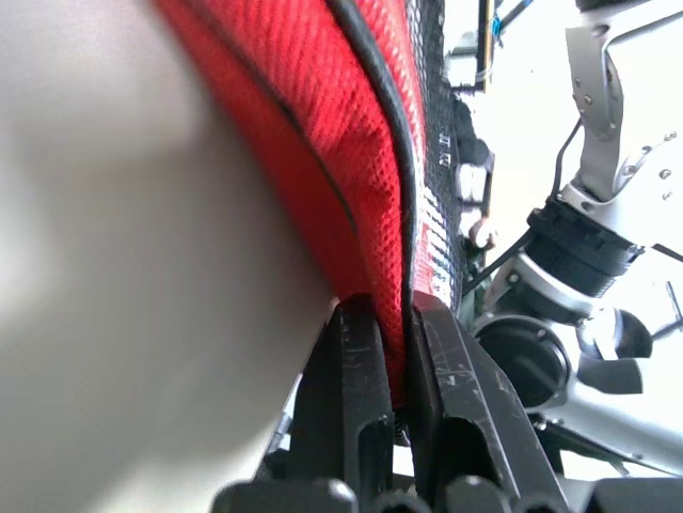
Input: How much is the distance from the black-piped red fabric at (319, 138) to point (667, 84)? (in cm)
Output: Approximately 20.8cm
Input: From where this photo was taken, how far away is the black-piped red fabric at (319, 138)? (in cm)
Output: Approximately 6.2cm
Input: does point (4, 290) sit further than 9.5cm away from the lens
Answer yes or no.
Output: No
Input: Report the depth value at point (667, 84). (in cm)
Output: Approximately 19.0cm
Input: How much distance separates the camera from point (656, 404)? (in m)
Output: Approximately 0.251m
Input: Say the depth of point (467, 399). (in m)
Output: Approximately 0.063m
